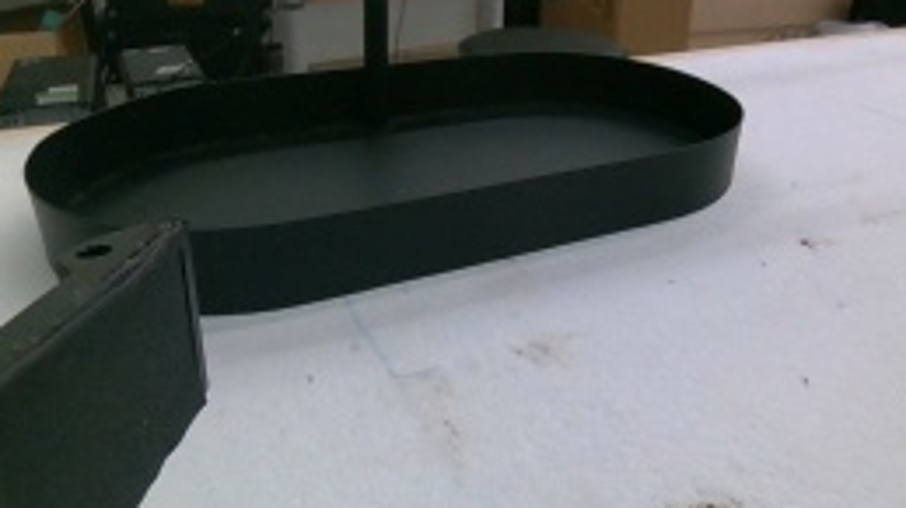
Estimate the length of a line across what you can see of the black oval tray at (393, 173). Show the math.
Real size ≈ 25.7 cm
Edge pixels: (41, 221), (738, 134)
Size in the image = sqrt((738 - 41)^2 + (221 - 134)^2) = 702 px
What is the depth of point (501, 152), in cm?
36.7
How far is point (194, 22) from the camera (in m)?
2.505
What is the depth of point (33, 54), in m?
2.081
